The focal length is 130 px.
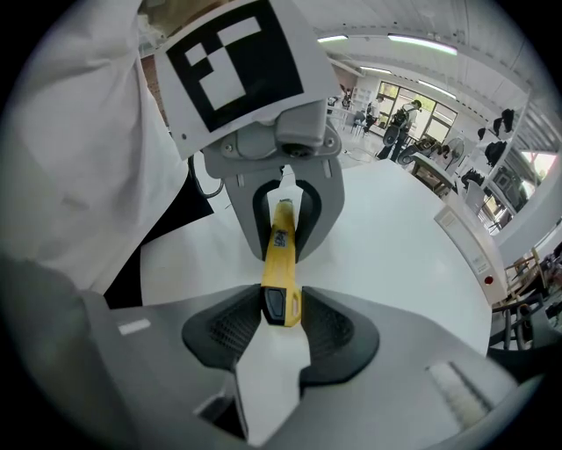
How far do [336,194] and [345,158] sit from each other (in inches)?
114.58

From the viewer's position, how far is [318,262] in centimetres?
16.3

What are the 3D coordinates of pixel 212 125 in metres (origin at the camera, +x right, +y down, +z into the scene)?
(-0.063, -0.083, 0.091)

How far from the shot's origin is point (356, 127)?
3854 millimetres

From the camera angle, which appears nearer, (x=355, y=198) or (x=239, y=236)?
(x=239, y=236)

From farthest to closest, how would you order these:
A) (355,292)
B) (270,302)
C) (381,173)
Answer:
(381,173), (355,292), (270,302)

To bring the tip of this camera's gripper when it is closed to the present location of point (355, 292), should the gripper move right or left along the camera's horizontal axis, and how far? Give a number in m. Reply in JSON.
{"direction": "right", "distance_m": 0.094}

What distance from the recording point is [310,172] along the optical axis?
0.377ft

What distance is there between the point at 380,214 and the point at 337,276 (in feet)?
0.543

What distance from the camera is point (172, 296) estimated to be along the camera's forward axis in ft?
0.379

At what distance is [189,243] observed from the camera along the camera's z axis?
160 mm

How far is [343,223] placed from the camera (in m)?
0.205

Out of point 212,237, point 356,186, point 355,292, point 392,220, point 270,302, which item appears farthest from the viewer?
point 356,186

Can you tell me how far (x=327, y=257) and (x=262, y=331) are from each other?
118 millimetres

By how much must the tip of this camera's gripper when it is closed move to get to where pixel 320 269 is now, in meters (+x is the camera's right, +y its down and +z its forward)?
(0.052, 0.008, 0.051)

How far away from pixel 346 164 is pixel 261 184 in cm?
271.1

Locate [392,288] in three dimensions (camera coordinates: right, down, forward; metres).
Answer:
(0.148, 0.094, 0.140)

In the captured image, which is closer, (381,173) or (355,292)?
(355,292)

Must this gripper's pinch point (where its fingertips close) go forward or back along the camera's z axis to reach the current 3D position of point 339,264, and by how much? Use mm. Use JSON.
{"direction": "forward", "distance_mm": 55}

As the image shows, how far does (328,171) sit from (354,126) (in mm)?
5626

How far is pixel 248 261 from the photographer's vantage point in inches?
6.15

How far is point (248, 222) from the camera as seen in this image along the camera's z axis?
12.3 cm

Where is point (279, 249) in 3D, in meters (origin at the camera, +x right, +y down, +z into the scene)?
(-0.004, 0.023, 0.104)

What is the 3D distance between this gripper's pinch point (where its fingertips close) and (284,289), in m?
0.027

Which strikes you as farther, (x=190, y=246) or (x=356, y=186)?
(x=356, y=186)

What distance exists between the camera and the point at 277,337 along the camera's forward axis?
0.356ft

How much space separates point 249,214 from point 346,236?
14.7 centimetres
